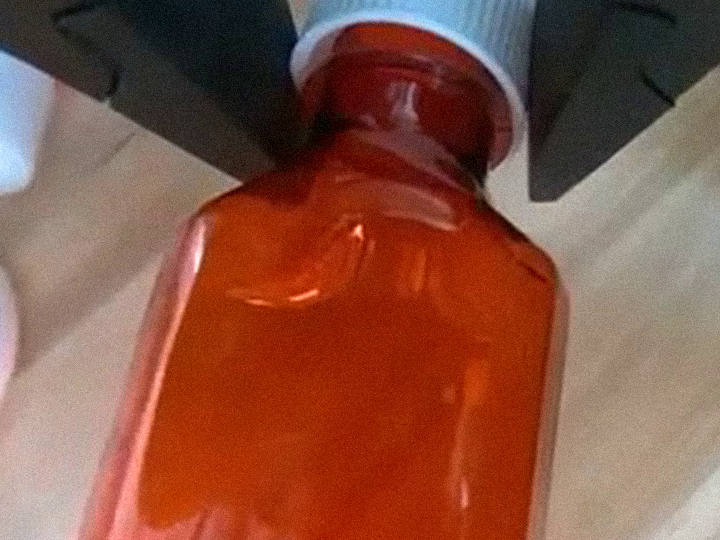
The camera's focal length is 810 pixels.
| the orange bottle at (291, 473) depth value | 0.067 meters |
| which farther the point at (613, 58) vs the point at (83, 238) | the point at (83, 238) |
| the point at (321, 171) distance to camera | 0.080 meters |
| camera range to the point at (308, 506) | 0.066 meters |
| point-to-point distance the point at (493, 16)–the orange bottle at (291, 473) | 0.054 meters |
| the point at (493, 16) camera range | 0.089 meters |
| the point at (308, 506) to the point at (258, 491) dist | 0.004 meters |
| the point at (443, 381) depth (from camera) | 0.071 meters |
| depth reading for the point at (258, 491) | 0.067 meters |
